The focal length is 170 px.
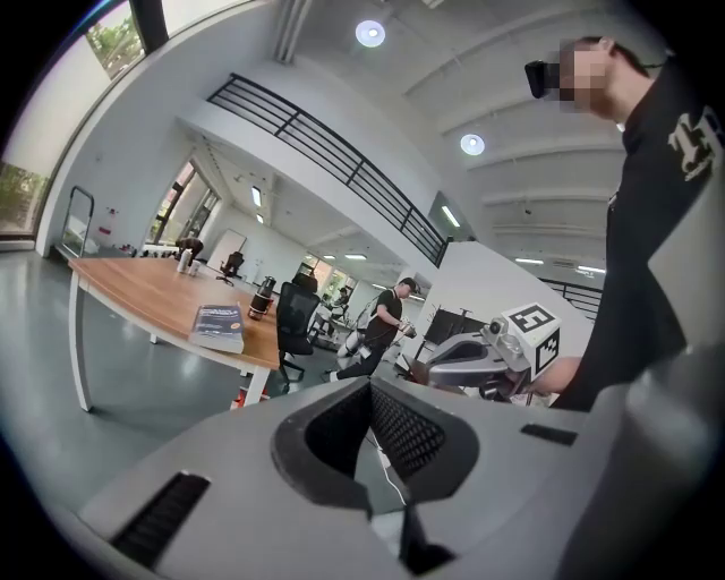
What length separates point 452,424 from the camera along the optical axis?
49 mm

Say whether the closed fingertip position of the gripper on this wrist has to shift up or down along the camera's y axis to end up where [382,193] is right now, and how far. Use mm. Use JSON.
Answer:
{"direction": "up", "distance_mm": 2153}

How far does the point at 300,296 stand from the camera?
206.2 centimetres

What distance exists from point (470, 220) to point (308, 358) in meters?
5.891

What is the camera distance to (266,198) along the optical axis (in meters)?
3.967

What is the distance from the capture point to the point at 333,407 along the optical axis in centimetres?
6.8

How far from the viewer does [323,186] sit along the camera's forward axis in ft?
8.297

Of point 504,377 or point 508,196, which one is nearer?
point 504,377

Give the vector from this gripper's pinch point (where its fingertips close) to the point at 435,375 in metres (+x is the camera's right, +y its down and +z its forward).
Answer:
(0.081, 0.055, 0.091)

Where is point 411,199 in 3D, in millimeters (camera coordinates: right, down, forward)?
(1084, -2256, 3799)

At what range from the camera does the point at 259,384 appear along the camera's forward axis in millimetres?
565

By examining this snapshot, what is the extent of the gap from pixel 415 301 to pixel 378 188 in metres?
3.907

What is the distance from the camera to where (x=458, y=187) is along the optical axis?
4.218 meters

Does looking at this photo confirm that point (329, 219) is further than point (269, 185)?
Yes

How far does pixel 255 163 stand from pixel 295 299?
118.29 inches

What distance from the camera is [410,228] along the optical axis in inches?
153.59

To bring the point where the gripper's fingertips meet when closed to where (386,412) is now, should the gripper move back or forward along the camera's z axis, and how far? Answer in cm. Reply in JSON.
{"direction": "back", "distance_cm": 3.0}

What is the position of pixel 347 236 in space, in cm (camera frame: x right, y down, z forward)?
(-53.8, -152.1, 446.6)

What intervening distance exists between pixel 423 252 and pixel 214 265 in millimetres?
6993

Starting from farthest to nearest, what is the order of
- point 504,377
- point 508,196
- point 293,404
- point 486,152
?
point 508,196 > point 486,152 > point 504,377 > point 293,404

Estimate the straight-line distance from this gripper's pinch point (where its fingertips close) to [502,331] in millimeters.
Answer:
209

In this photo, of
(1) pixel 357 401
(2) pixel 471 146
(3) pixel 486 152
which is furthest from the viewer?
(3) pixel 486 152

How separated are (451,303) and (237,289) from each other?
12.784 feet

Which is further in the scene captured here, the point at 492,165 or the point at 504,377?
the point at 492,165

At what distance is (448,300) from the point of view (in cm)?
377.4

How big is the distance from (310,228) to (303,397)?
567.8 cm

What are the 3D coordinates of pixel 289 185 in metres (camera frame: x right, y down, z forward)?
(-1.640, -2.269, 3.086)
